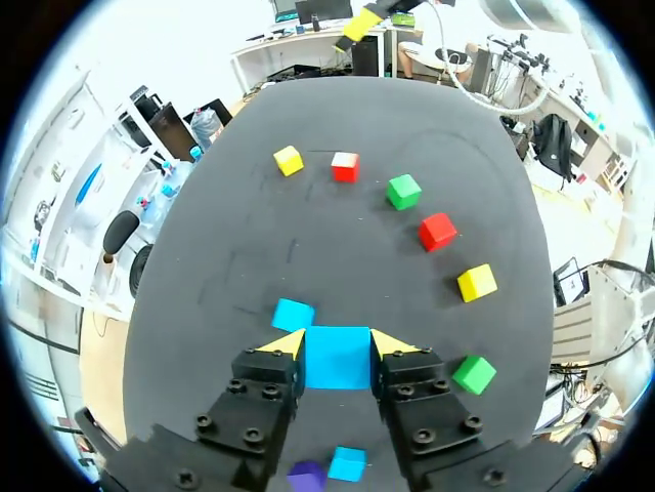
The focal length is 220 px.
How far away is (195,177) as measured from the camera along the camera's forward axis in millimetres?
359

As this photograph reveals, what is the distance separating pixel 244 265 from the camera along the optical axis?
0.262 meters

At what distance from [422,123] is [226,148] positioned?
40.8cm

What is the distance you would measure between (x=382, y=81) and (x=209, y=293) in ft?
2.043

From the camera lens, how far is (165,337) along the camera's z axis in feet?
0.751

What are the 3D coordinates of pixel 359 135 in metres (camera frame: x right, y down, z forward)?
(0.039, -0.202, 0.341)

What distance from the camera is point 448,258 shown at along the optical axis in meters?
0.235

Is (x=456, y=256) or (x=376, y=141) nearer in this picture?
(x=456, y=256)

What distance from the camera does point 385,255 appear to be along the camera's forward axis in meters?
0.246

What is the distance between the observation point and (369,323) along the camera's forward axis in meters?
0.217

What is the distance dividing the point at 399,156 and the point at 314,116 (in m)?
0.211

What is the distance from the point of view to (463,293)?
0.212 m

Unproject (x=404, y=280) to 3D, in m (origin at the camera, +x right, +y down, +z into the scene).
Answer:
(0.075, 0.033, 0.231)

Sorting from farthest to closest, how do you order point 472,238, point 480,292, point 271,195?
1. point 271,195
2. point 472,238
3. point 480,292

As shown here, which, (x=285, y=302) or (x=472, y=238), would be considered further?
(x=472, y=238)

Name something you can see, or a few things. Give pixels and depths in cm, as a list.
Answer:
- blue cube [336,359]: 9.1 cm

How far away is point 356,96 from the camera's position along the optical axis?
16.08 inches

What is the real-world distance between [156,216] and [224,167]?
0.974 m
